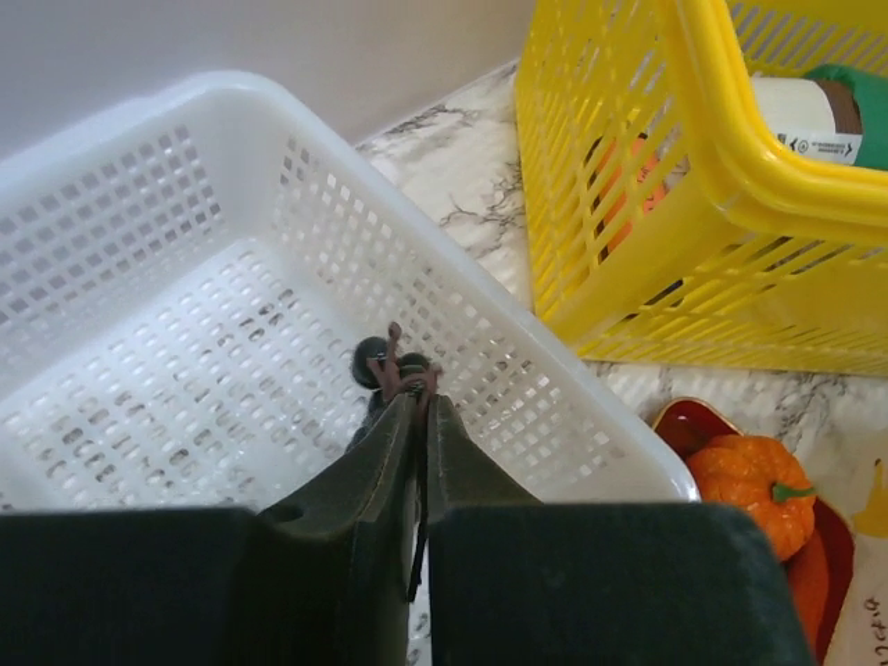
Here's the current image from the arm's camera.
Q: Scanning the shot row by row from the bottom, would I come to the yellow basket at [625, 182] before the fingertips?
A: No.
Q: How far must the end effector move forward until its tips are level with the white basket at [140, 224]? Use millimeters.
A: 161 mm.
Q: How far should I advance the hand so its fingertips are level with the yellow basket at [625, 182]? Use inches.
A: 5.3 in.
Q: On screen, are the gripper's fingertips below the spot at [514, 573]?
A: No.
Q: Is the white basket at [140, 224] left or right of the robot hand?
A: Left.
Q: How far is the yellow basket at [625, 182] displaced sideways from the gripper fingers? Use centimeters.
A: 8.8 cm to the right.
